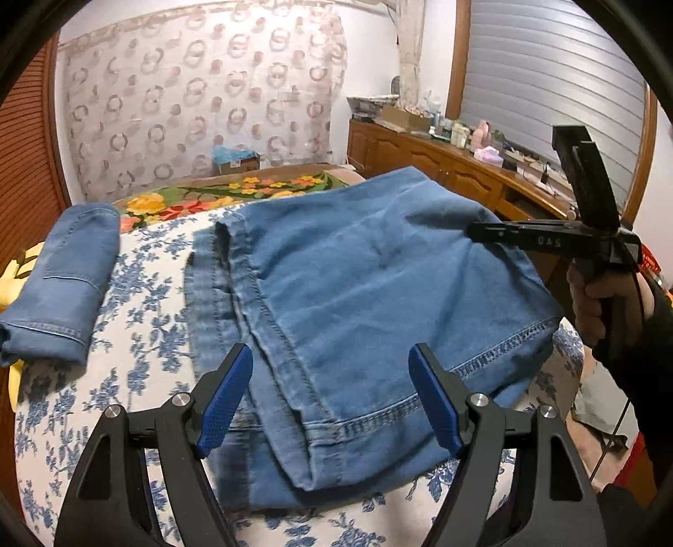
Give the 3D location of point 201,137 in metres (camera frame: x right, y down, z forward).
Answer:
(-0.922, -1.034, 1.485)

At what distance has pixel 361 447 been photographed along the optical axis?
0.107 meters

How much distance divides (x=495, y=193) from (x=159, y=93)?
2.141 m

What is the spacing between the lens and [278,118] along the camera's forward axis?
165.1cm

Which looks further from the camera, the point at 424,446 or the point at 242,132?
the point at 242,132

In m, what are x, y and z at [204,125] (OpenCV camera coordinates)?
(-0.894, -1.115, 1.440)

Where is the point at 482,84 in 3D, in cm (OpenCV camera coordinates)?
(104.3, -135.7, 116.2)

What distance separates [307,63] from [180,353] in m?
2.109

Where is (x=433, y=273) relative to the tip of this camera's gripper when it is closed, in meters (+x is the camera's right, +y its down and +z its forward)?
(0.072, -0.041, 0.041)

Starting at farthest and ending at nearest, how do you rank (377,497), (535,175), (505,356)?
(535,175) → (505,356) → (377,497)

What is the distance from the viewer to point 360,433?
0.110 meters

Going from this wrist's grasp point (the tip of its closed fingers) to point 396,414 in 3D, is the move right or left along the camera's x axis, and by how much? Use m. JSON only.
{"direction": "right", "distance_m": 0.034}

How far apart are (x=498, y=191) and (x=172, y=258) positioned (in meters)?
1.313

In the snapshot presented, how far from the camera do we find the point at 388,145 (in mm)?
1609

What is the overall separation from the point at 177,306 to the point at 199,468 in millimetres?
204

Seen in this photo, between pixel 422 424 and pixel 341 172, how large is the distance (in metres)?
1.454

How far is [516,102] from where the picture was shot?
39.74 inches

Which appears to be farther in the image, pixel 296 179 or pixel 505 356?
pixel 296 179

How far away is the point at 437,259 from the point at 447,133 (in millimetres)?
1756

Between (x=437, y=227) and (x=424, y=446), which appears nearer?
(x=424, y=446)

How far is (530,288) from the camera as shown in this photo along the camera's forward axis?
0.519 ft

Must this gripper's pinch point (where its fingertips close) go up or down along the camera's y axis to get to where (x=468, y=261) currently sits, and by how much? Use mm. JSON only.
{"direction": "up", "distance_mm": 51}

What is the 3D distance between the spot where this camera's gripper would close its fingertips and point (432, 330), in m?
0.064

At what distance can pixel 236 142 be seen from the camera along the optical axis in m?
1.631

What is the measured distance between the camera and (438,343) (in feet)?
0.475

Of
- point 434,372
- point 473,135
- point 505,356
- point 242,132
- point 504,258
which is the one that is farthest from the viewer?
point 242,132

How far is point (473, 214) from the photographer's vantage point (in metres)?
0.197
